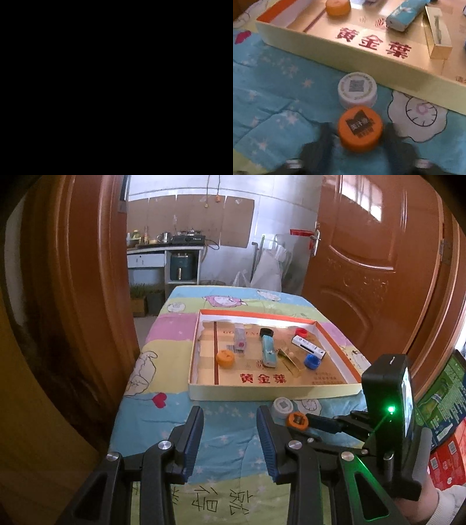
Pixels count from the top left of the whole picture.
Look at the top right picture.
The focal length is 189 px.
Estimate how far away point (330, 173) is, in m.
0.11
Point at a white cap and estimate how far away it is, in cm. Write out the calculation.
Location: (357, 88)
Edges: (337, 90), (377, 88)
Size in pixels = √((377 - 337)² + (90 - 88)²) = 40 px
True size ≈ 2.9 cm
Depth = focal length · true size / size in pixels = 189 · 2.9 / 40 = 13.7 cm
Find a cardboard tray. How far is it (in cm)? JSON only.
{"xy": [351, 57], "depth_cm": 14.1}
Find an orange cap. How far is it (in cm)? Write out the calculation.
Location: (359, 129)
Edges: (337, 129), (382, 129)
Size in pixels = 382 - 337 = 45 px
True size ≈ 2.9 cm
Depth = focal length · true size / size in pixels = 189 · 2.9 / 45 = 12.2 cm
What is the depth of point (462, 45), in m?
0.18
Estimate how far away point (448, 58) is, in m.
0.17
